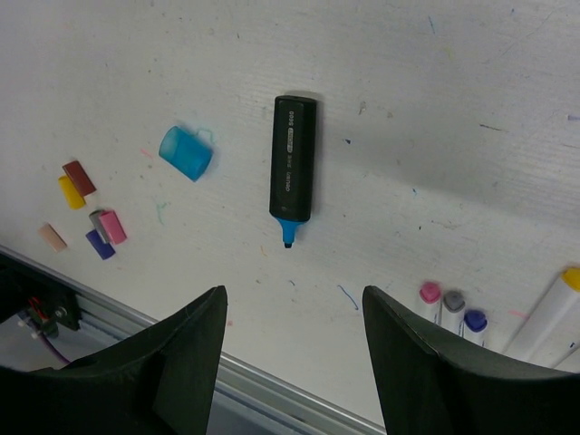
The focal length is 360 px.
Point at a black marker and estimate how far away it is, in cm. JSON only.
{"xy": [292, 169], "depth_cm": 20.9}
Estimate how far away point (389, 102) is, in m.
0.183
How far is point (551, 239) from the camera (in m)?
0.184
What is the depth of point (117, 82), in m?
0.247
